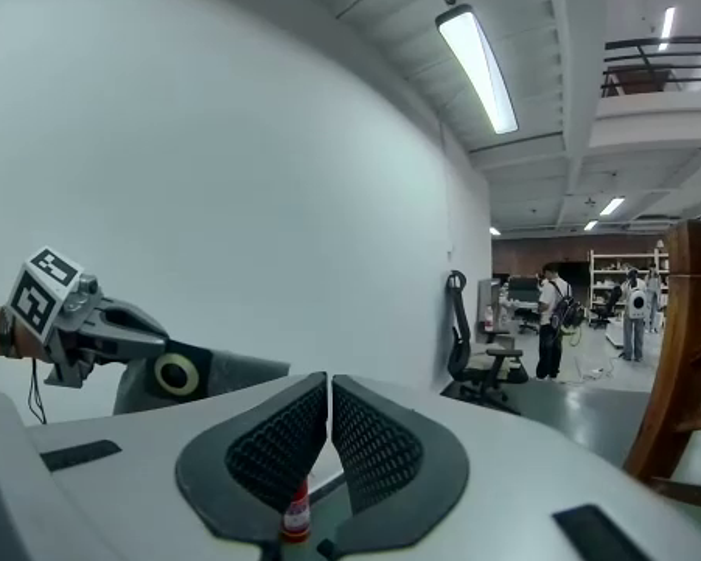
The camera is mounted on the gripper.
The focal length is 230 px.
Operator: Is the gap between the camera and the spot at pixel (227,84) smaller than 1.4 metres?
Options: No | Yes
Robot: Yes
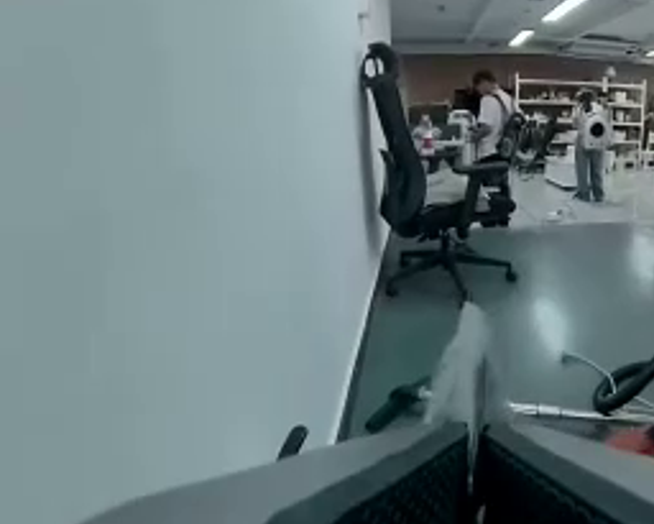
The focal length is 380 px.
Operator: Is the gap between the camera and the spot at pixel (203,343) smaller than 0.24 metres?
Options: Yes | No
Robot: No
